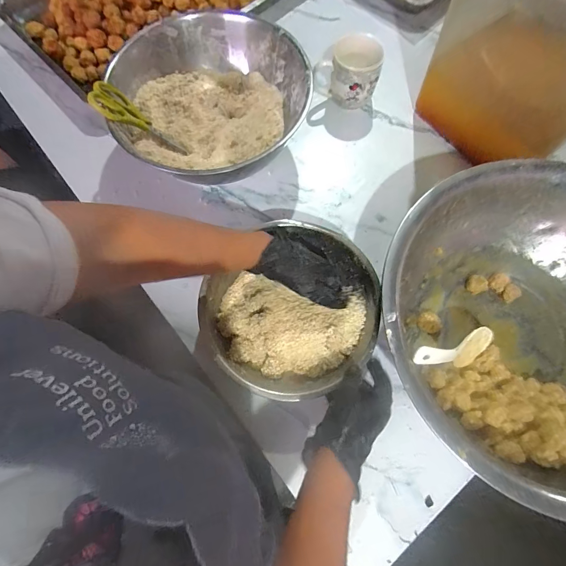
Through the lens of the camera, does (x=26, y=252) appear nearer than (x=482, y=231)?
Yes

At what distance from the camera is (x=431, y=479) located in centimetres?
44.6

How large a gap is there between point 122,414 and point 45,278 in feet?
0.42

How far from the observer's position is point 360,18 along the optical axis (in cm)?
74.1

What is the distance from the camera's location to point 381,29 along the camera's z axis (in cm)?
75.3

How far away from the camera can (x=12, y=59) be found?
0.69 m

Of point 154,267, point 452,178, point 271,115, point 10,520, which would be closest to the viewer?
point 10,520

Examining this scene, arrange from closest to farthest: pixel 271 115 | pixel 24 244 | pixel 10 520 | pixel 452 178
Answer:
pixel 10 520, pixel 24 244, pixel 452 178, pixel 271 115

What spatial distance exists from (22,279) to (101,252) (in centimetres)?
8.1

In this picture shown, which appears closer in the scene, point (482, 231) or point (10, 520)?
point (10, 520)

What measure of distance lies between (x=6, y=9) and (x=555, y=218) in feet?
3.54

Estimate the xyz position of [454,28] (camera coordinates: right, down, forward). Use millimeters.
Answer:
(265, -392, 523)

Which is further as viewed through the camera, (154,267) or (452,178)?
(452,178)

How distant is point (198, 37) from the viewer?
0.59m

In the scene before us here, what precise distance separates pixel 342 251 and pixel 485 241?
23.9 cm

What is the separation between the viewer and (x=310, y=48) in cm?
77.4

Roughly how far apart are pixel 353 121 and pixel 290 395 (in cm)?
52.8

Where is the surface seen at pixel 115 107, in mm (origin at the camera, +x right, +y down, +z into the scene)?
(-248, -260, 500)

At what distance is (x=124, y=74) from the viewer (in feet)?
1.84

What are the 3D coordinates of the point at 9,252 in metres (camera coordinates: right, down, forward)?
(-0.176, -0.020, 0.219)

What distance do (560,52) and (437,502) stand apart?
65.4 cm

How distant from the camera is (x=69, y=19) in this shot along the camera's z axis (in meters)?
0.67

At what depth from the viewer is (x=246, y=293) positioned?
494 millimetres
